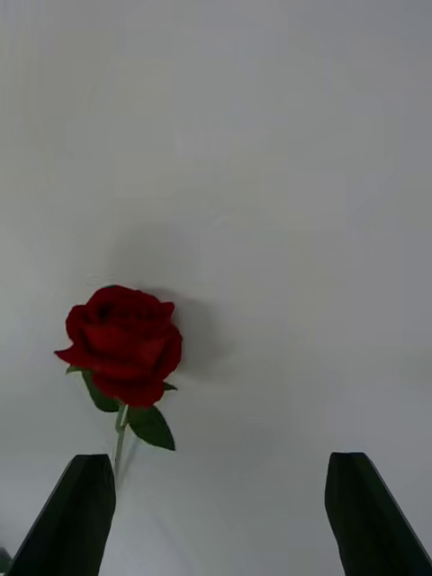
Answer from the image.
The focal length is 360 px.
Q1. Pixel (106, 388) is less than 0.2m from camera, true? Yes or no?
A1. No.

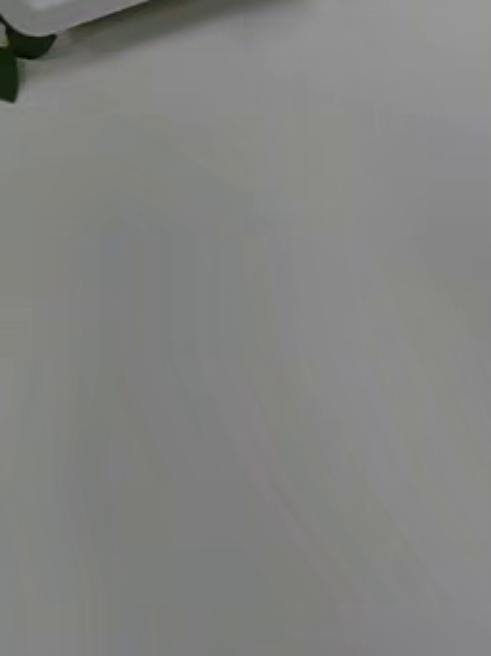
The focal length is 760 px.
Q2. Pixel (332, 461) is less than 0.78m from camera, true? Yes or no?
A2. Yes.

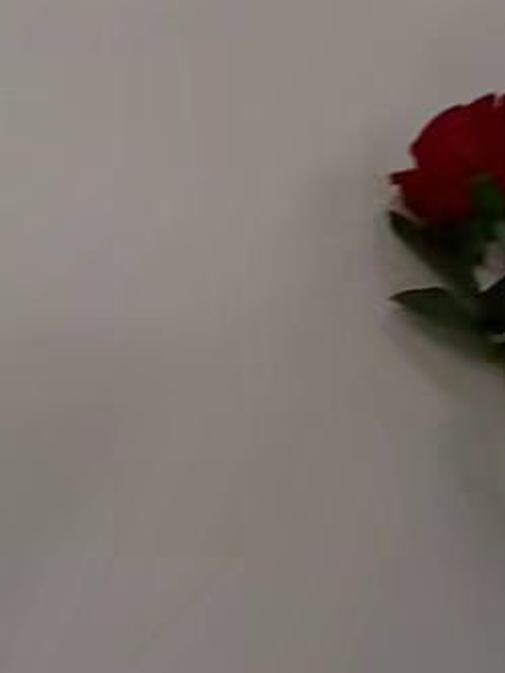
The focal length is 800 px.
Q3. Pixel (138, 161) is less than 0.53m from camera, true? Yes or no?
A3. Yes.

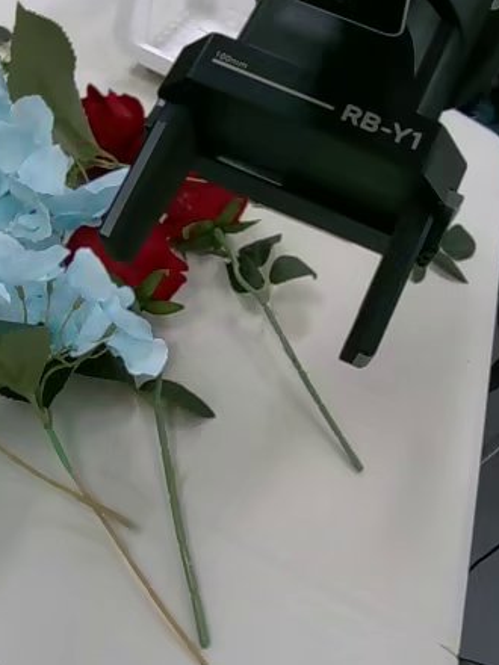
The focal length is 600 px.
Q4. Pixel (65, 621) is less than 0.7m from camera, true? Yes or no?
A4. Yes.

